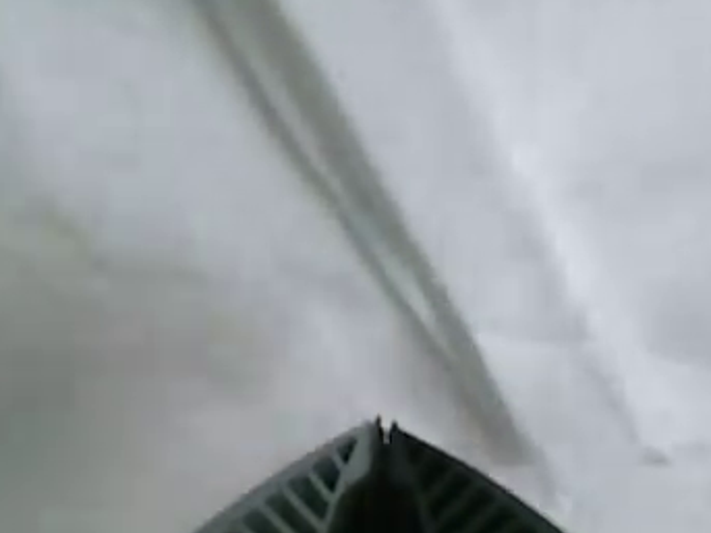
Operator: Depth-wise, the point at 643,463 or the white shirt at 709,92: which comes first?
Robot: The white shirt at 709,92, by the look of it.
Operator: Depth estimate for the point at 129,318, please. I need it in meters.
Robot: 0.135 m, roughly.
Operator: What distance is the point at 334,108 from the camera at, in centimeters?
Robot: Close to 12.0 cm.
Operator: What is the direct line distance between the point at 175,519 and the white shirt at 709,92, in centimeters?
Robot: The distance is about 10.2 cm.
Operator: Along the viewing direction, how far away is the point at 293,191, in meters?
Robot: I'd estimate 0.125 m.
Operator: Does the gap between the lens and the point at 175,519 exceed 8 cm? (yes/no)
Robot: Yes
